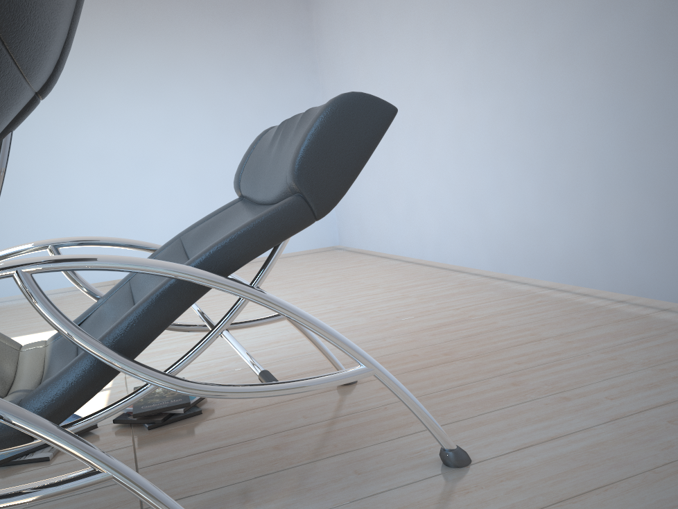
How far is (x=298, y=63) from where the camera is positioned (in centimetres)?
631

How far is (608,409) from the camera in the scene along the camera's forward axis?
180cm

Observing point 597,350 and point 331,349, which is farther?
point 331,349

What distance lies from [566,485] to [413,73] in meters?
3.67

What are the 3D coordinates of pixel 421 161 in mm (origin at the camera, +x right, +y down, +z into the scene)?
(623, -702, 4664)

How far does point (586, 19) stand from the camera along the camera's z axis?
2.95m

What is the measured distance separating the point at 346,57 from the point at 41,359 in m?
4.56

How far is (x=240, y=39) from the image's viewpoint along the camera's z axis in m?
6.08

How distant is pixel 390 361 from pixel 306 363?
14.4 inches

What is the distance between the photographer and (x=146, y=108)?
19.1 feet

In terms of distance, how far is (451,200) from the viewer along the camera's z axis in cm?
434

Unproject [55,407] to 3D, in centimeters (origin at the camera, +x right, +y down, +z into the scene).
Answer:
(-58, 31, 125)

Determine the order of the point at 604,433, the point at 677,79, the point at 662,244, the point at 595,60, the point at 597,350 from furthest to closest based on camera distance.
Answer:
1. the point at 595,60
2. the point at 662,244
3. the point at 677,79
4. the point at 597,350
5. the point at 604,433

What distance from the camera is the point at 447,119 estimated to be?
4233mm

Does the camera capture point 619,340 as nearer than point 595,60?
Yes

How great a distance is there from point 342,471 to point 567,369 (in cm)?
98

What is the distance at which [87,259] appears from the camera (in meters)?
1.22

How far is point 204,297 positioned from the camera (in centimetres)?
454

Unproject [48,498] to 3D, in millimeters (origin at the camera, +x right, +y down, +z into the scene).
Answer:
(-488, 410, 1034)

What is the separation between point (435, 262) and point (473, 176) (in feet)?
2.88

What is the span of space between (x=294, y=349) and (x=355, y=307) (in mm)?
816

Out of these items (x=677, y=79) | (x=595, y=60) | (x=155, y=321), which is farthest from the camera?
(x=595, y=60)

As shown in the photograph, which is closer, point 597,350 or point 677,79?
point 597,350
